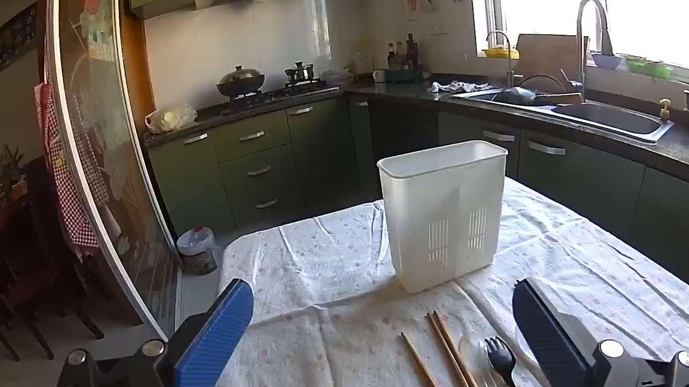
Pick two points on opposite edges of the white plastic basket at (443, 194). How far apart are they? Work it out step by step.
Real size ≈ 16.3 cm
Opposite edges: (440, 146), (460, 275)
Apparent size = √((460 - 440)² + (275 - 146)²) = 131 px
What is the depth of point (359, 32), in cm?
235.7
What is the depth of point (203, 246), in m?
1.539
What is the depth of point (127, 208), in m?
1.026
